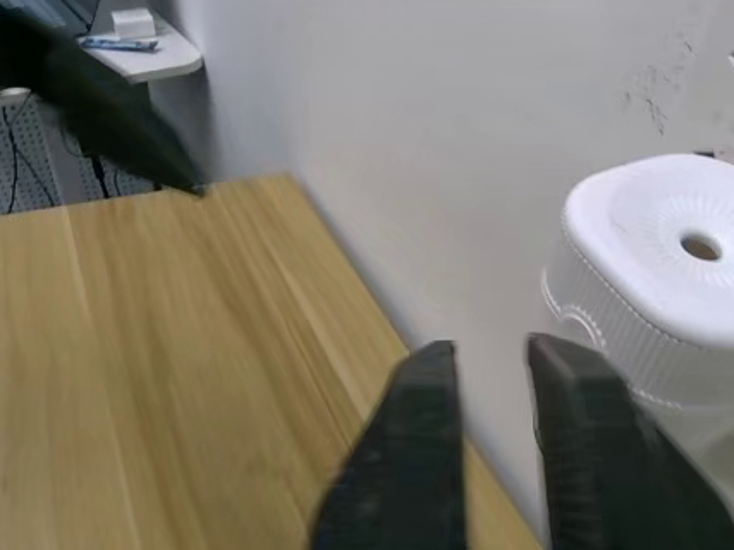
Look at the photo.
Report the depth value at the spot at pixel 287,509.
a. 0.383 m
b. 0.598 m
c. 0.245 m
Answer: a
For this image, determine the depth of the spot at pixel 482,114.
a. 0.079 m
b. 0.340 m
c. 0.164 m
Answer: b
How far does the spot at pixel 210,315 lie from the point of view of this shot?
a. 0.502 m
b. 3.206 m
c. 1.728 m
d. 0.932 m
Answer: a
Between the spot at pixel 585,42 and the spot at pixel 408,189, how much farther out is the latter?
a. 0.276 m
b. 0.185 m
Answer: b
